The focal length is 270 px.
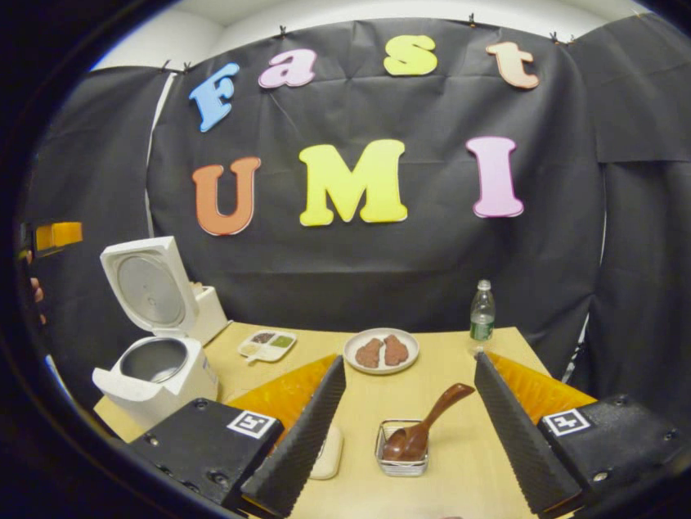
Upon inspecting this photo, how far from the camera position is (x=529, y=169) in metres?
0.66

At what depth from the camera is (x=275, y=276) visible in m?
0.92

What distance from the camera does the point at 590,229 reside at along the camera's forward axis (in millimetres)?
621

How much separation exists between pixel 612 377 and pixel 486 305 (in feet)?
2.23

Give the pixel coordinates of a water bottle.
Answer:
[483, 313]

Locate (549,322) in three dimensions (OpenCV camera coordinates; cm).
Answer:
(74.4, 27.9, 73.2)

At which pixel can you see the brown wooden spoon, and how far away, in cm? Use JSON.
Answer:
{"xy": [429, 422], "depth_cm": 28.3}

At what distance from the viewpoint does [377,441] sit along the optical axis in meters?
0.34

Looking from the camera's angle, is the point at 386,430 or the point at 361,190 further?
the point at 361,190

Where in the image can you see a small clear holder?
(402,458)

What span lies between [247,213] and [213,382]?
64.9cm

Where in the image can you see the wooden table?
[454, 480]

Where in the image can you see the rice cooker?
(159,381)

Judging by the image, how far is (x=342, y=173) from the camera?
2.722ft

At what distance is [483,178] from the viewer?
0.71 meters

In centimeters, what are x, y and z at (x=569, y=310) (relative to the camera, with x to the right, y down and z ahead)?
(82.5, 23.2, 70.1)

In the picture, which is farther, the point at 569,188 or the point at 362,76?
the point at 362,76

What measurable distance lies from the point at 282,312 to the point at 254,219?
0.39 m

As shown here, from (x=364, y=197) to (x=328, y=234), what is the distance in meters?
0.18

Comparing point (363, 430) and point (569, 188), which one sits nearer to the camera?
point (363, 430)

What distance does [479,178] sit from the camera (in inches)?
28.16

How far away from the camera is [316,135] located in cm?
81.6
